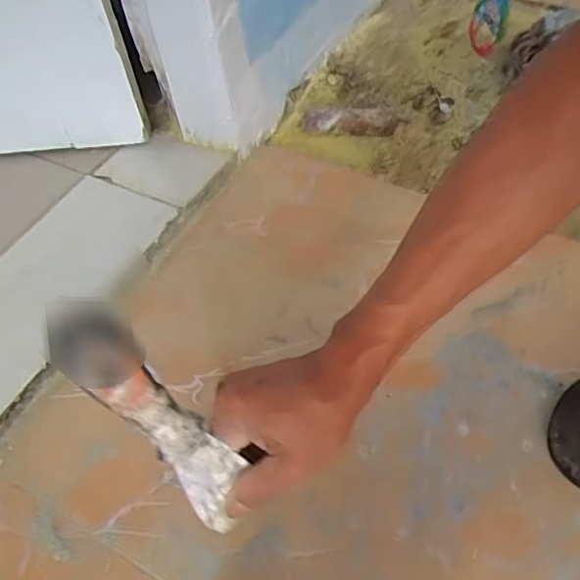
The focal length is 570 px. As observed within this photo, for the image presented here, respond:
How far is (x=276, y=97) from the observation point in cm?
62.3

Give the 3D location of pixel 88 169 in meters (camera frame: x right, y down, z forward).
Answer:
(-0.209, -0.125, 0.587)

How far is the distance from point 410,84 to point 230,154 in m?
0.26

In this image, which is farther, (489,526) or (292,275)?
(292,275)

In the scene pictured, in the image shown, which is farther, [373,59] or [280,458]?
[373,59]

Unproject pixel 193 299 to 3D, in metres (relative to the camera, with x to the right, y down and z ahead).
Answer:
(-0.085, 0.008, 0.498)

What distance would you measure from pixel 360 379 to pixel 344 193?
271 mm

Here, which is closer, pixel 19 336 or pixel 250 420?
pixel 250 420

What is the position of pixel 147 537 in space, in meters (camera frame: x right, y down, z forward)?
(-0.096, 0.166, 0.381)

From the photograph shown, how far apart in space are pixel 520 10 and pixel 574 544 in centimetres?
64.0

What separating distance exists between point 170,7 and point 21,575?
0.46 meters

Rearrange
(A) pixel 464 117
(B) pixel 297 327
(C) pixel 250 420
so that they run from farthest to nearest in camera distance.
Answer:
(A) pixel 464 117, (B) pixel 297 327, (C) pixel 250 420

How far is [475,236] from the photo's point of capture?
33.2cm

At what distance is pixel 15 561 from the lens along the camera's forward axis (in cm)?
37.8

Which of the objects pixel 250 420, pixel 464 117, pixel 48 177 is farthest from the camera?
pixel 464 117

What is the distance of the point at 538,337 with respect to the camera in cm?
45.7

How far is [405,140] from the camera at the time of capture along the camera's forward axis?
2.124 ft

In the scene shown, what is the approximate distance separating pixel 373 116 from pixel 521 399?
36.3 centimetres

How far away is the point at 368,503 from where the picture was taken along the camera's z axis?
386 mm

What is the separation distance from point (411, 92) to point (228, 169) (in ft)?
0.86

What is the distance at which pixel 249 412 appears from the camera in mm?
338

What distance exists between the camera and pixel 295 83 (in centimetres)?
66.3

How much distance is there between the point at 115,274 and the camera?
0.51 meters
